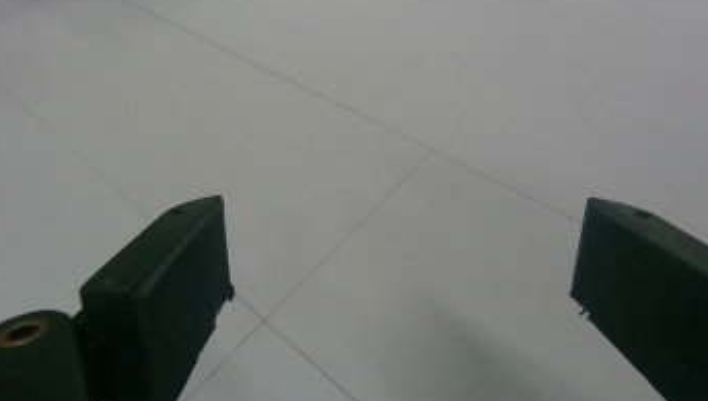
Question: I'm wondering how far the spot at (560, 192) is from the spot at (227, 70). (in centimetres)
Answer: approx 17 centimetres

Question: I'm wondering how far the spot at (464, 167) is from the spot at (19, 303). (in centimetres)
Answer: approx 17 centimetres

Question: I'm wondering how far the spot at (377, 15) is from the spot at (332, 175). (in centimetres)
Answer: approx 12 centimetres

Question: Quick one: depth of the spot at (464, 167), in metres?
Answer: 0.18 metres, roughly.

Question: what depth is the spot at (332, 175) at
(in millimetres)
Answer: It's 181 millimetres away.

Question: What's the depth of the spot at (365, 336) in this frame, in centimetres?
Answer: The camera is 14 centimetres from the spot at (365, 336).

